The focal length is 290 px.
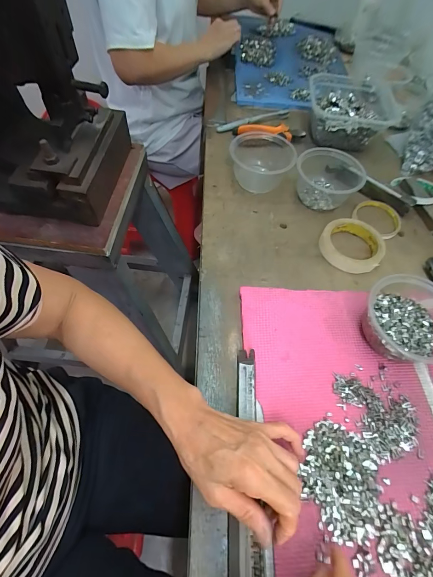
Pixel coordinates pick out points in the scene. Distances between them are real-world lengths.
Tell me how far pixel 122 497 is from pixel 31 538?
0.150 meters

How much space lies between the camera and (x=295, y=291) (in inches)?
16.74

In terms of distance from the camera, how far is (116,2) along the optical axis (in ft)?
1.834

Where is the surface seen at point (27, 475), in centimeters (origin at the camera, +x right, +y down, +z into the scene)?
(-19.8, 19.6, 30.8)

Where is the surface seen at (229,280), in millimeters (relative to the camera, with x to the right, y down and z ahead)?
(19, -11, 440)

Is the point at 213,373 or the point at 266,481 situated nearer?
the point at 266,481

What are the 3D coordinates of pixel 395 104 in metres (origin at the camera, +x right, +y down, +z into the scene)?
(0.407, -0.418, 0.668)

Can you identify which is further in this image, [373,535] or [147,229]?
[147,229]

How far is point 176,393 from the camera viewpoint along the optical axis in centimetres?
29.7

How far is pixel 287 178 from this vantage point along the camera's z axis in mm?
559

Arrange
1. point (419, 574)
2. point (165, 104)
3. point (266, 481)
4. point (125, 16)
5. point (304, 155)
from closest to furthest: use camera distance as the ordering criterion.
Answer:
point (266, 481)
point (419, 574)
point (304, 155)
point (125, 16)
point (165, 104)

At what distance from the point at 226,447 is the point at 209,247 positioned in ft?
0.956

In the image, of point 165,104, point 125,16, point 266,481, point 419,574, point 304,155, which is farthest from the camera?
point 165,104

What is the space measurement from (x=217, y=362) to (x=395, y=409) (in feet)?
0.718

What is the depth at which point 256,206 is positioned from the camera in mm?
524

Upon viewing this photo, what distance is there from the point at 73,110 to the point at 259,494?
550mm

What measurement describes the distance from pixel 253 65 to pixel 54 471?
976mm

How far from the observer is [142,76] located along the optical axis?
0.728 m

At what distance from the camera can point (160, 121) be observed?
0.799 metres

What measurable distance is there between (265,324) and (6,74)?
1.467ft

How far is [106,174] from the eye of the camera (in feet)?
2.198

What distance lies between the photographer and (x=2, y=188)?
47.1cm

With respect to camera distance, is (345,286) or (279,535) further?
(345,286)
